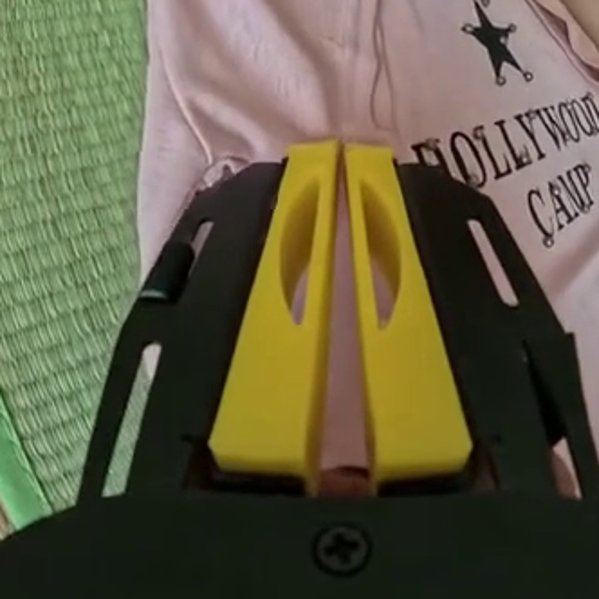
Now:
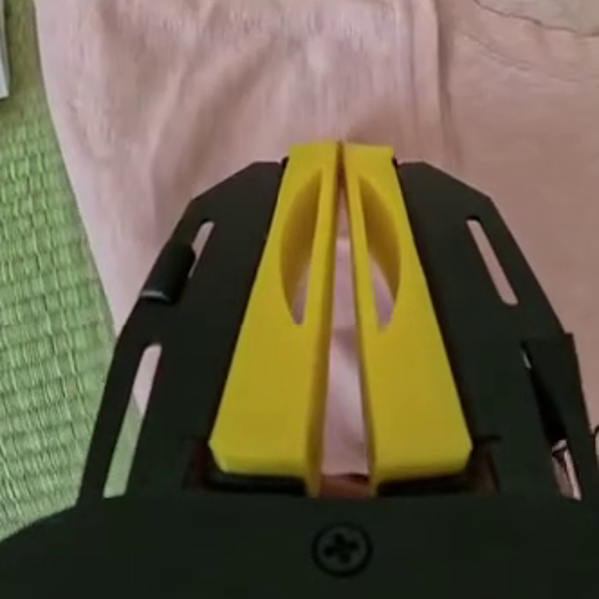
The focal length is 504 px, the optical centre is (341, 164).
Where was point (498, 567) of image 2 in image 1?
on the gripper
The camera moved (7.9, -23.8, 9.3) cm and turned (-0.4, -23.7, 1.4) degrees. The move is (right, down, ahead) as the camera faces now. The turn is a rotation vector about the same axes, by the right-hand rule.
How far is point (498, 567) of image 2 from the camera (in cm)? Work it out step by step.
Same point in image 1: it moves with the camera, so can't triangulate
Estimated depth ≈ 4.4 cm
